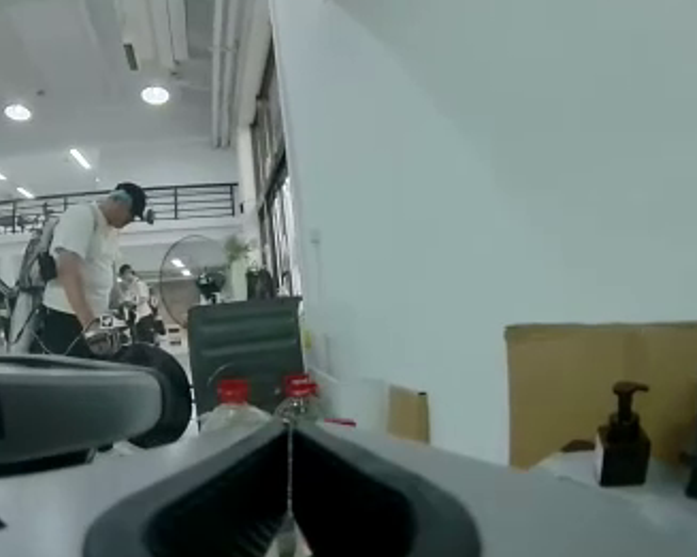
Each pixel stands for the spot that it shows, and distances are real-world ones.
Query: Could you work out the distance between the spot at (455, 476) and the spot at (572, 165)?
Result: About 66.0 cm
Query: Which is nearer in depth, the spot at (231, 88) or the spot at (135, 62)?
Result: The spot at (135, 62)
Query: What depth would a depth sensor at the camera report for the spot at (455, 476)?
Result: About 6.8 cm
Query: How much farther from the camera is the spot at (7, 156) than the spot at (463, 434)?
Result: About 287.0 cm
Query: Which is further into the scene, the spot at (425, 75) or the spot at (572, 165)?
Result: The spot at (425, 75)
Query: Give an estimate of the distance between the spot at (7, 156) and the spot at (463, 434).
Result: About 780.4 cm
